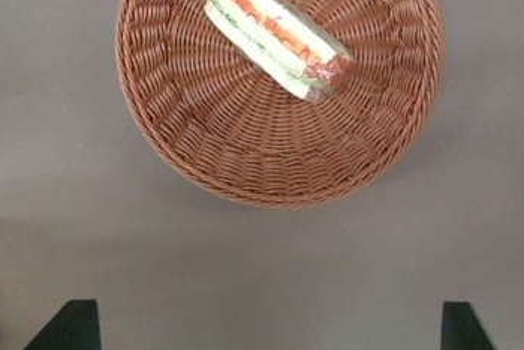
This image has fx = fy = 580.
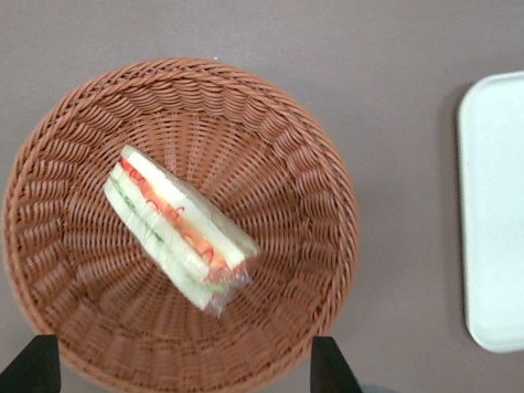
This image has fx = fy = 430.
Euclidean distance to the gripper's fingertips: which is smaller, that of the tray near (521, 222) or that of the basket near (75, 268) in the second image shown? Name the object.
basket

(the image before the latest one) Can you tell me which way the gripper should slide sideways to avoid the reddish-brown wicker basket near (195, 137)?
right

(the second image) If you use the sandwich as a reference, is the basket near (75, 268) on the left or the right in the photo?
left

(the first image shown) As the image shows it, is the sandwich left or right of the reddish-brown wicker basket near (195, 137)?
right

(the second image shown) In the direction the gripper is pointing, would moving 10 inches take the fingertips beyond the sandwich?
yep

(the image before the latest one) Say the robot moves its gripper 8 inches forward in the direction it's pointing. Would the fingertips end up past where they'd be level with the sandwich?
nope

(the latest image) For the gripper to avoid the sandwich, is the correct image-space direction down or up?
down

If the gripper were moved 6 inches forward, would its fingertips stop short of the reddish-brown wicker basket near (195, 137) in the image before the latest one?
yep

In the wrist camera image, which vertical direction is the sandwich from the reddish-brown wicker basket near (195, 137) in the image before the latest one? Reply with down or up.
up

